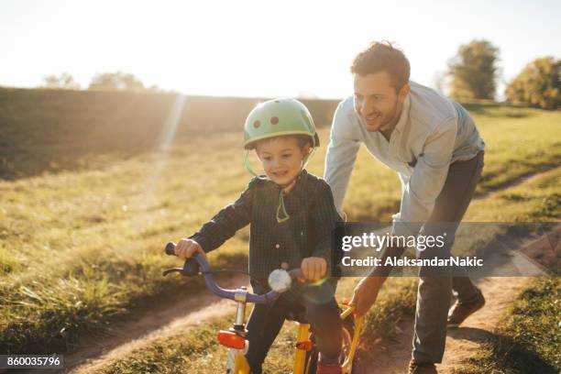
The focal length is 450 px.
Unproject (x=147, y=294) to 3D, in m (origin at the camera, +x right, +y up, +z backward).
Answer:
(-1.65, -1.34, -5.57)

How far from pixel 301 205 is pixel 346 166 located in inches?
42.7

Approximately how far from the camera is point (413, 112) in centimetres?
365

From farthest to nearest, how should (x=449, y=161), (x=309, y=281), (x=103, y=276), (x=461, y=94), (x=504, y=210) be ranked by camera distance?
(x=461, y=94) > (x=504, y=210) > (x=103, y=276) > (x=449, y=161) > (x=309, y=281)

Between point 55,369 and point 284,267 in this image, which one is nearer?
point 284,267

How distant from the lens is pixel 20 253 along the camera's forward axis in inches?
254

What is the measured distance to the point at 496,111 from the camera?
126 feet

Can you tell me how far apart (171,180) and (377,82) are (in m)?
12.0

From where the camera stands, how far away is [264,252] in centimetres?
317

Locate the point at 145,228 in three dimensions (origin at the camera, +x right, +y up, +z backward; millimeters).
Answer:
(-2474, -763, -8211)

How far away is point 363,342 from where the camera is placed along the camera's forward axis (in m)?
4.36

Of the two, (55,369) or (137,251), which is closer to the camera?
(55,369)

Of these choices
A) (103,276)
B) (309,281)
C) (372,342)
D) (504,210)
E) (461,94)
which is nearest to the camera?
(309,281)

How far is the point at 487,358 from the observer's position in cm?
388

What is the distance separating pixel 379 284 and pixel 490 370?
3.79ft

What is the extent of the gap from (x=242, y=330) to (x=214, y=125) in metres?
26.5

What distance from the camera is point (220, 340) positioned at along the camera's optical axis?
2471 millimetres

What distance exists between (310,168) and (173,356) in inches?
448

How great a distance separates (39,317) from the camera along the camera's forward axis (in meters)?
4.65

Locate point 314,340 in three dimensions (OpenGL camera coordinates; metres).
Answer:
(0.27, -1.19, -3.48)

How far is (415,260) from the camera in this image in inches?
239

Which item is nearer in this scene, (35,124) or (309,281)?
(309,281)

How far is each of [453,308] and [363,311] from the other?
1.50 m
